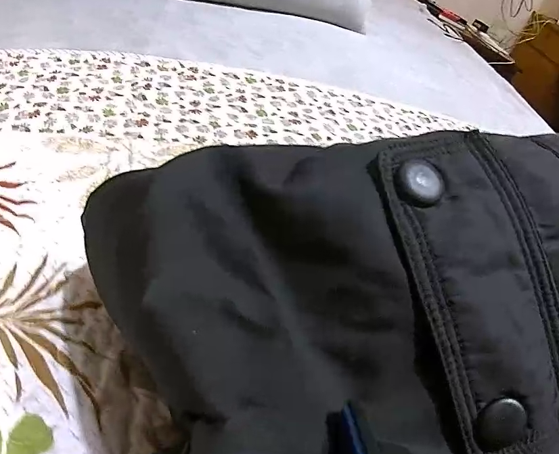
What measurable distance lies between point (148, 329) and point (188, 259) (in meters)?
0.021

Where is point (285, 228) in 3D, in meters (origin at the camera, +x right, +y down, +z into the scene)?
(0.002, 0.000, 0.118)

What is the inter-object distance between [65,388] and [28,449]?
0.119 feet

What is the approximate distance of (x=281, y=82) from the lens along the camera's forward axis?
0.469 meters

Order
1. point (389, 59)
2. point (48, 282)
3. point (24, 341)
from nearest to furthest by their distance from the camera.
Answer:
point (24, 341) < point (48, 282) < point (389, 59)

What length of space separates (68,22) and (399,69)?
511 mm

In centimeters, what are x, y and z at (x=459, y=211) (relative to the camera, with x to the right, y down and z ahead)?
(6.4, -0.8, 13.9)

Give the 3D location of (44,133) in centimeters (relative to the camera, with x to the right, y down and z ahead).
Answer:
(-18.9, -8.5, 29.6)

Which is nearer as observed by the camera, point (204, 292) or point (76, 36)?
point (204, 292)

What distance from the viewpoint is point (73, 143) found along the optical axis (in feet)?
0.978

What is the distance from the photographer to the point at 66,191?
26.1 centimetres

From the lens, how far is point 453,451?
3.77 inches

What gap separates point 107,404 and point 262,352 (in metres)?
0.113

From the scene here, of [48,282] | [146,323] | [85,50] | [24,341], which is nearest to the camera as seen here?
[146,323]

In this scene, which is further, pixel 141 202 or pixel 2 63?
pixel 2 63

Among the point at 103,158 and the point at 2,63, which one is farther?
the point at 2,63

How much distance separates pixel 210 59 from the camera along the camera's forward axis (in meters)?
0.468

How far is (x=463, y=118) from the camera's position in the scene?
584 mm

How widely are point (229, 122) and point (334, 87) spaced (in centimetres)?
18.7

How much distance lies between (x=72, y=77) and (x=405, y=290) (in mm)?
391

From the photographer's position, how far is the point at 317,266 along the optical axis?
116mm

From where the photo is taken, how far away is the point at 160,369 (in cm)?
9.7

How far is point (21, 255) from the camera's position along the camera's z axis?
0.213 meters
